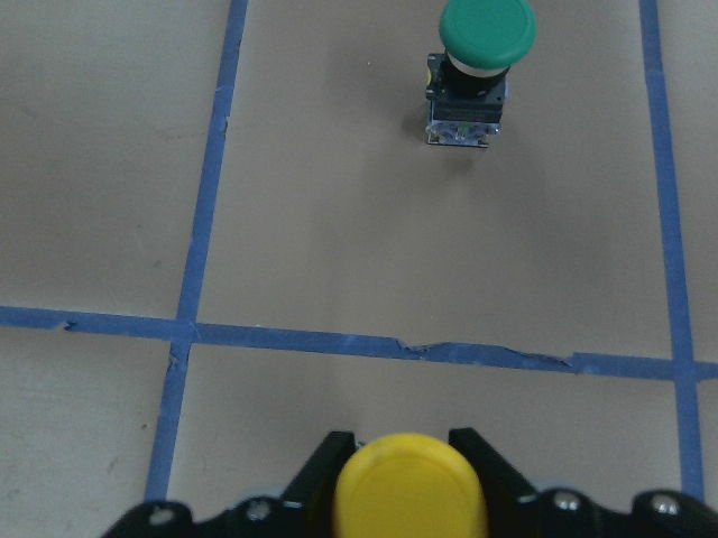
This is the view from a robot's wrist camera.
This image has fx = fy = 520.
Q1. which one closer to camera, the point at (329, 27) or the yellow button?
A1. The yellow button, by the look of it.

